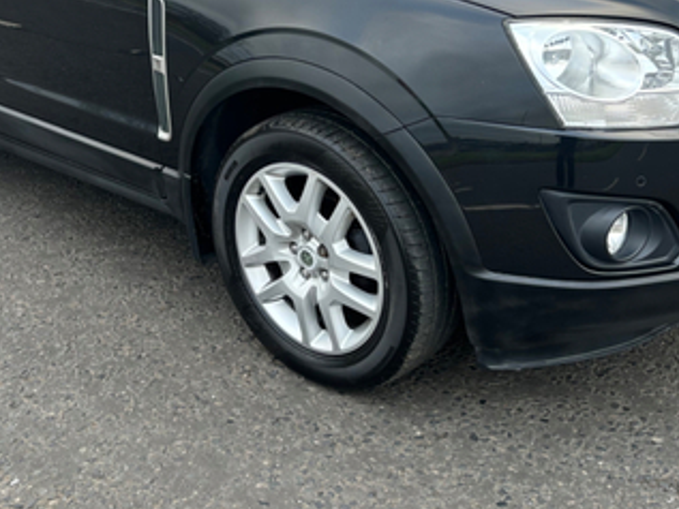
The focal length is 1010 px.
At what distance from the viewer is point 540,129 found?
220cm

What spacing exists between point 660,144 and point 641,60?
198mm

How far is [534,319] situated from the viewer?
2.39m

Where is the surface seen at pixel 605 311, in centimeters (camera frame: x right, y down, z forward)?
(60, 12, 234)

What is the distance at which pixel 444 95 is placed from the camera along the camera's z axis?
228 centimetres

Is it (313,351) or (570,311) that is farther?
(313,351)

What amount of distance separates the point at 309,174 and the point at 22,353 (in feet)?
3.66

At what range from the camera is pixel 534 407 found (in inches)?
109

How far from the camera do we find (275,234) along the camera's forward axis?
277 centimetres

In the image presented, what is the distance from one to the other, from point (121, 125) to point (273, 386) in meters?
0.94

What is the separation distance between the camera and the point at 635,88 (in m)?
2.22

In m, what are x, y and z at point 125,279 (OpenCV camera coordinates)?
(-0.75, 0.09, 3.53)

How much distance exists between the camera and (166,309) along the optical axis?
333 cm

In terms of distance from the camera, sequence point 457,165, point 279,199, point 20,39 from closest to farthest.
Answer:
1. point 457,165
2. point 279,199
3. point 20,39

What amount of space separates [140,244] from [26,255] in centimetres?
42

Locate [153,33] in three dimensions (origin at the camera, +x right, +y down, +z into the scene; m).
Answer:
(-0.54, -0.64, 2.84)

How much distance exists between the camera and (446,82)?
2.27 m

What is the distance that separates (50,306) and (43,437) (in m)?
0.77

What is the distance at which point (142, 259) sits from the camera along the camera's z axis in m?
3.67

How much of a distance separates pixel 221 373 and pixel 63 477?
60 centimetres

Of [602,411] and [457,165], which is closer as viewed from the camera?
[457,165]

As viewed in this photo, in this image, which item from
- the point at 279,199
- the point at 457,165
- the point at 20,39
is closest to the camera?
the point at 457,165

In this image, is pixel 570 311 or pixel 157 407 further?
pixel 157 407
